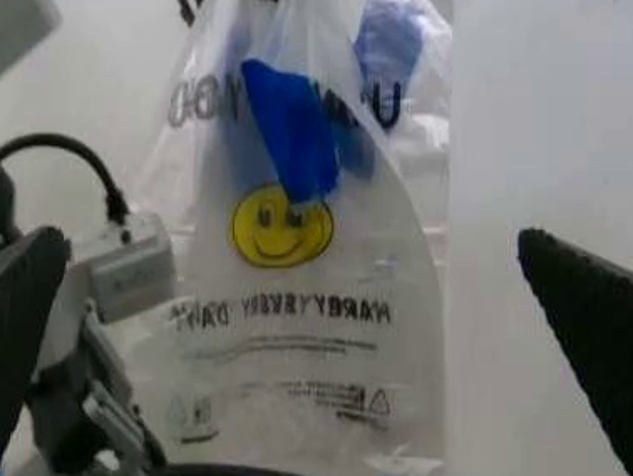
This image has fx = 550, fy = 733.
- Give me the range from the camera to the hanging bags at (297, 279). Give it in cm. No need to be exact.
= 51
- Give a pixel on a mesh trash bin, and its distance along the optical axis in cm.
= not in frame
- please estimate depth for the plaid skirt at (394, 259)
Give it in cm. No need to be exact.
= not in frame
